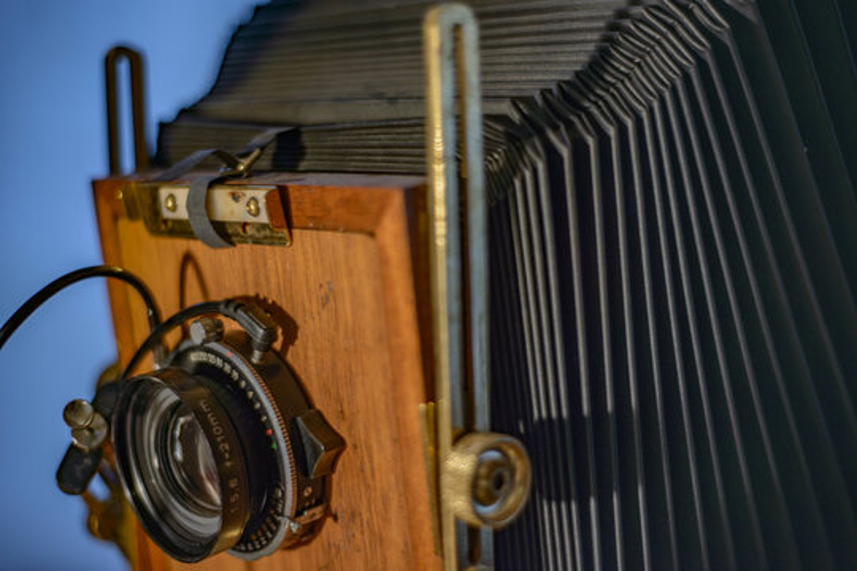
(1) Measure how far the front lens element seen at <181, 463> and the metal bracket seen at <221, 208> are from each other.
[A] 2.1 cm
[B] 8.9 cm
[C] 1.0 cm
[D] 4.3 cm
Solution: B
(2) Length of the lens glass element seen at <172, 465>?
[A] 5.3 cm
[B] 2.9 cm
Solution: A
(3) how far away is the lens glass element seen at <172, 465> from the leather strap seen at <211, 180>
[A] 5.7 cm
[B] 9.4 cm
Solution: B
